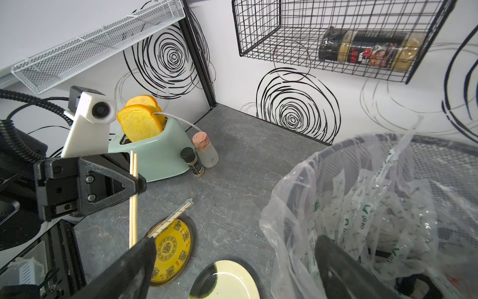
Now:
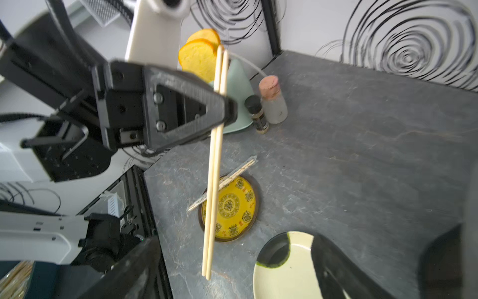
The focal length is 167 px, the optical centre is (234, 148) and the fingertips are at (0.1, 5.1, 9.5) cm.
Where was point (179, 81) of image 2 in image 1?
[106, 169]
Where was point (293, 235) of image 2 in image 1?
[219, 264]
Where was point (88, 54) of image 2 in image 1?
[30, 151]
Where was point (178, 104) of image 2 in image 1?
[107, 180]
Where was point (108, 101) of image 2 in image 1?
[47, 187]
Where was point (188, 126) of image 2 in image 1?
[112, 197]
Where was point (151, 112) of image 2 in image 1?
[84, 189]
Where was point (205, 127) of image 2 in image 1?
[124, 197]
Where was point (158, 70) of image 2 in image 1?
[90, 163]
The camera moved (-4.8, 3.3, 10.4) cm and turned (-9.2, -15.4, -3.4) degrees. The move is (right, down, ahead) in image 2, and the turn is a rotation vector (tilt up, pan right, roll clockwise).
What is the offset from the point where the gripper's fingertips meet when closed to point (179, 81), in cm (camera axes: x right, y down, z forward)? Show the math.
Match in image 1: (106, 169)
Lens distortion: small, but non-square pixels can throw off triangulation
Depth ~ 12.3 cm
Right of the camera ~ -4.0 cm
Down from the camera ~ -4.6 cm
From the fingertips = (right, down, depth) - fingertips = (-4.0, -4.6, 12.3) - (0.1, 5.1, 9.5) = (-4.1, -9.7, 2.8) cm
Would the fingertips close on that exact spot? no
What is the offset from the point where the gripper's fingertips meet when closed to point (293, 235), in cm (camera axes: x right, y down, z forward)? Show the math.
Match in image 1: (219, 264)
Lens distortion: small
Without the rotation = (219, 264) rotated by (9.2, 15.4, 3.4) degrees = (258, 229)
Parallax in x = 258 - 293 = -35 px
Pixels from centre = 258 - 234 = 24 px
Depth = (focal length * move right - pixels from centre * move ahead) / parallax = (167 * (-4.8) - 24 * 10.4) / (-35) = (-801.6 - 249.6) / (-35) = -1051.2 / (-35) = 30.0 cm
Right of the camera ~ 10.7 cm
Down from the camera ~ 14.5 cm
From the fingertips = (right, down, depth) - fingertips = (10.7, 14.5, 30.0) - (0.1, 5.1, 9.5) = (10.6, 9.4, 20.5) cm
Would the fingertips close on that exact spot? no
